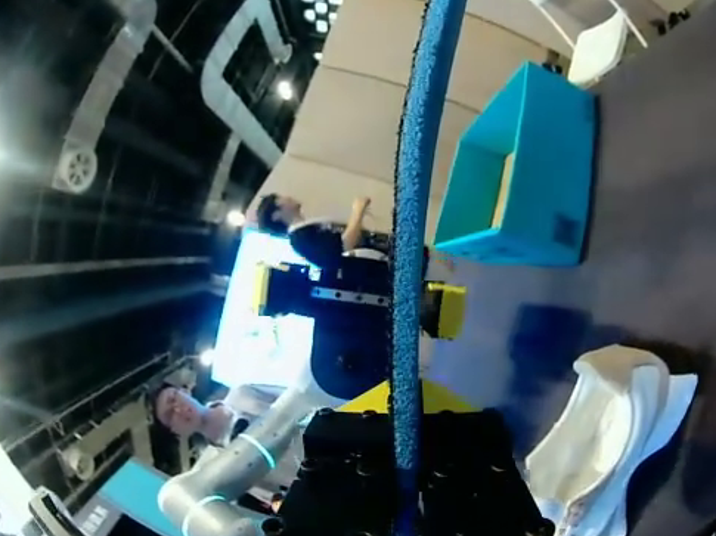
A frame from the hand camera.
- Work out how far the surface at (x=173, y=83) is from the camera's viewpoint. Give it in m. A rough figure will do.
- 3.24 m.
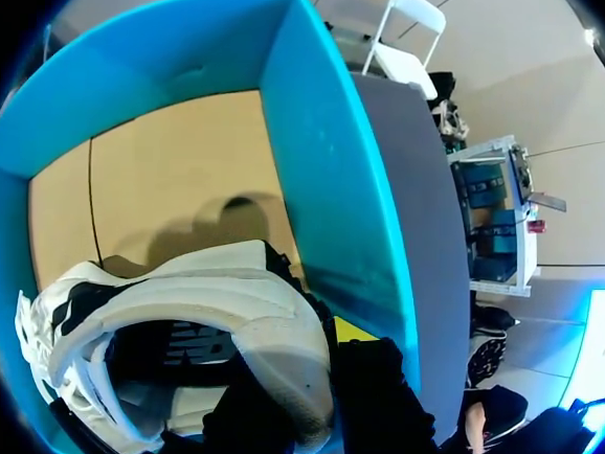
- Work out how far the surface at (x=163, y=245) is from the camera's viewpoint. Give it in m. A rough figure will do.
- 0.18 m.
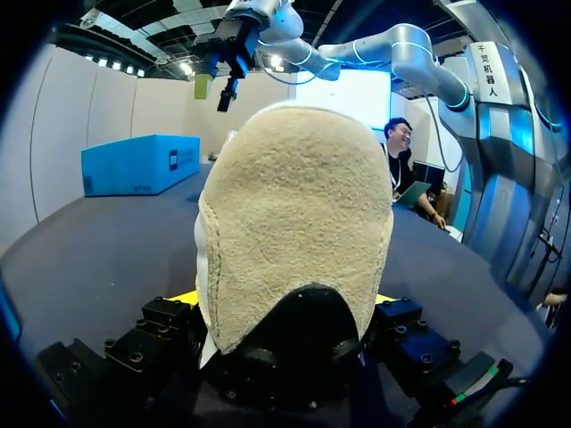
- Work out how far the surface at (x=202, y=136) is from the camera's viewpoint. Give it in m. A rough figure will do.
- 2.27 m.
